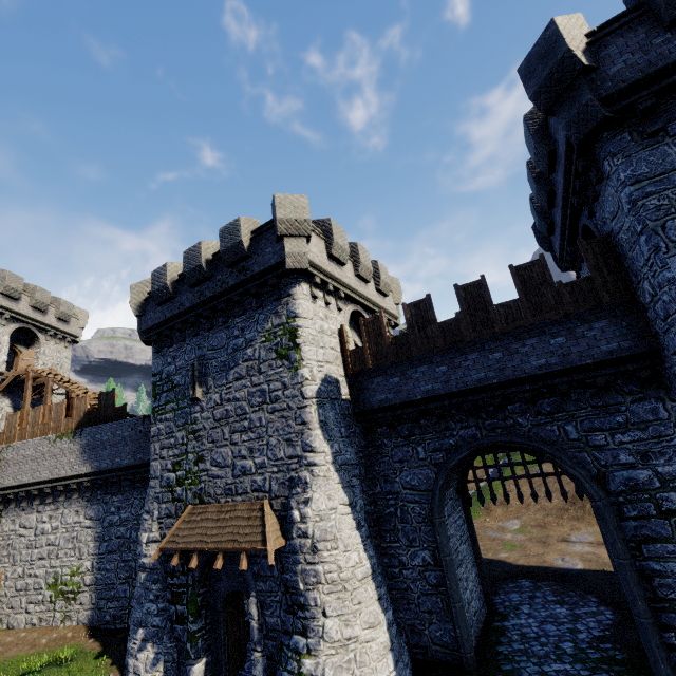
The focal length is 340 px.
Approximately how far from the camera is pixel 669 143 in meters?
7.95

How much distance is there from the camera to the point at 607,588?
14094mm

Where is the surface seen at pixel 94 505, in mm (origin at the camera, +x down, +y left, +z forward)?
(9426, 13708, 19031)

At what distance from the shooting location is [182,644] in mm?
12820

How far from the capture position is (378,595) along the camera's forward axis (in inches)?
417

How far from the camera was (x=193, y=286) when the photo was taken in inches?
621

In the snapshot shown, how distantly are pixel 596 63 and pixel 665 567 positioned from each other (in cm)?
1320

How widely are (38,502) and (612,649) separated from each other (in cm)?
2804

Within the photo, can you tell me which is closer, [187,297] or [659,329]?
[659,329]

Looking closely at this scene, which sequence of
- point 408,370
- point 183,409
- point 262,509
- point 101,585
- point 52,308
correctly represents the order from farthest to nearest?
point 52,308, point 101,585, point 183,409, point 408,370, point 262,509

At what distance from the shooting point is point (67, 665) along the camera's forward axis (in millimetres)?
14016

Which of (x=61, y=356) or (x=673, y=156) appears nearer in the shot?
(x=673, y=156)

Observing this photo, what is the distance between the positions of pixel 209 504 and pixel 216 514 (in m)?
0.84

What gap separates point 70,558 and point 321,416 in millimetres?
18218

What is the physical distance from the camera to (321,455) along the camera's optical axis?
451 inches

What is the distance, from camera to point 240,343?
14.3 m

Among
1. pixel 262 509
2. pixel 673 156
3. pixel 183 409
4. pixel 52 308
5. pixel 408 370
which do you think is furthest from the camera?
pixel 52 308

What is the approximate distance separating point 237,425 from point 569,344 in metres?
12.1

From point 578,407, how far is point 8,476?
30.2 meters

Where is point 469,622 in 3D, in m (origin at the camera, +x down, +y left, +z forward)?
(9.95, -4.60, 11.81)

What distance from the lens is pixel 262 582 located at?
11492mm

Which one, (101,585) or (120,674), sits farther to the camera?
(101,585)

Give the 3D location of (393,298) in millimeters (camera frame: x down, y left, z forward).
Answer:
(-2531, -3543, 21594)
